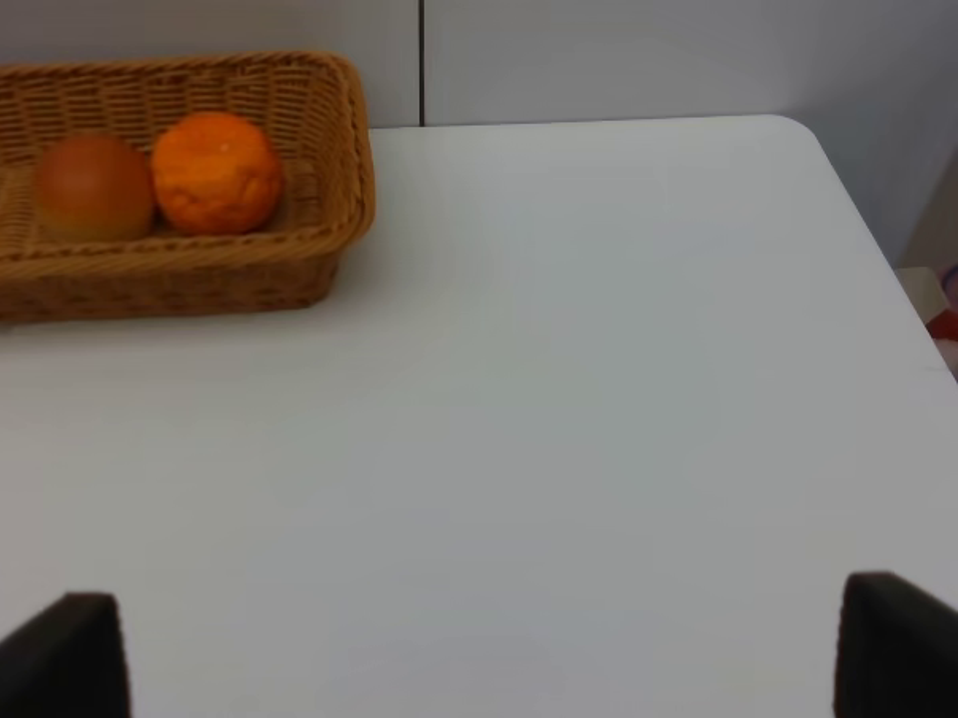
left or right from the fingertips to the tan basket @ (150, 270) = left
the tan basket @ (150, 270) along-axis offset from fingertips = 0.358 metres
